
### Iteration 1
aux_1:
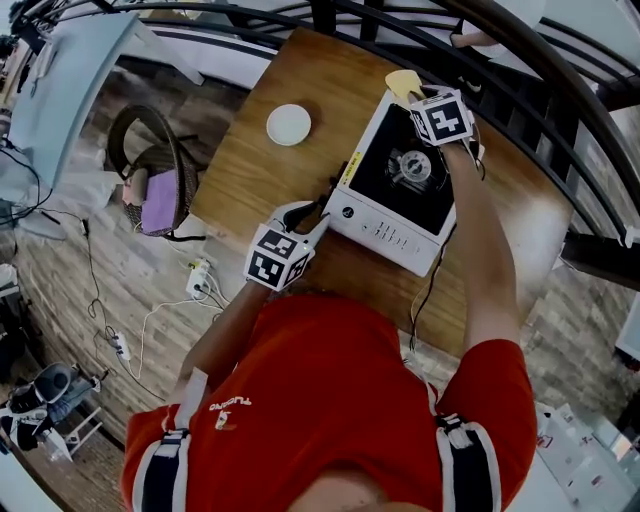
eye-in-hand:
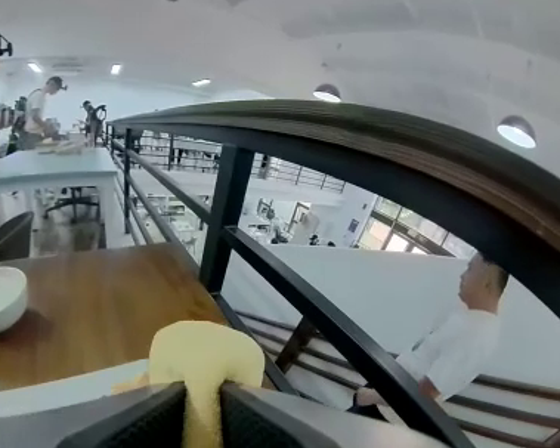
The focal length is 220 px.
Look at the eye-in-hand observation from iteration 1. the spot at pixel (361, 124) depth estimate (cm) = 22.1
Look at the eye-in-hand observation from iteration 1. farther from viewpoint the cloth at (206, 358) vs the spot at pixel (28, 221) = spot at pixel (28, 221)

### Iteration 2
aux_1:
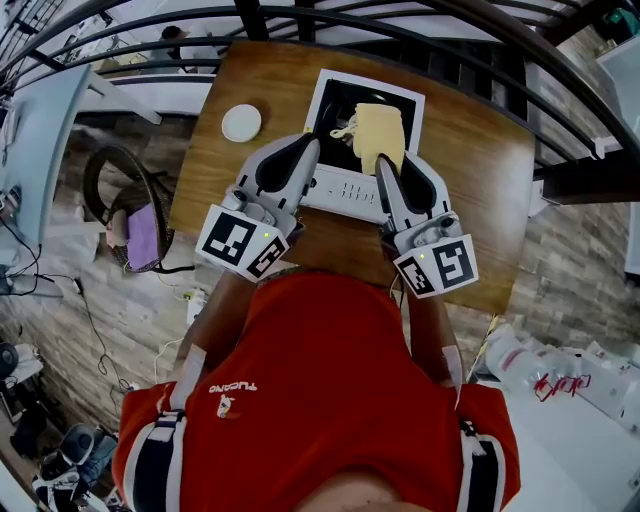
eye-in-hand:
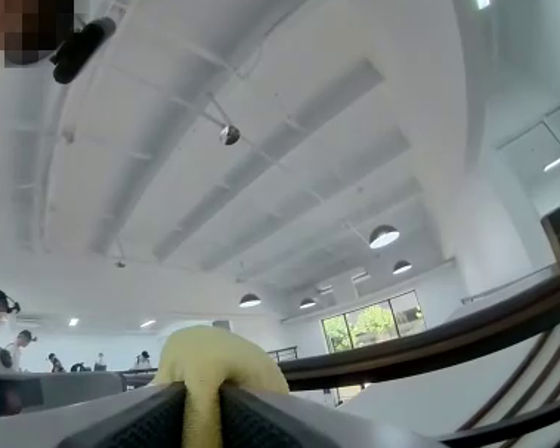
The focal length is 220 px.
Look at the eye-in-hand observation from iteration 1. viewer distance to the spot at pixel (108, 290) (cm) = 24.1
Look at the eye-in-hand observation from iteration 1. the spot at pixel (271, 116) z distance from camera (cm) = 30.1
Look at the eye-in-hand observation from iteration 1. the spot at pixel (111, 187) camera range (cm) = 86.3
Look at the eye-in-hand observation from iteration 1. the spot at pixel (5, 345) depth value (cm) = 9.4
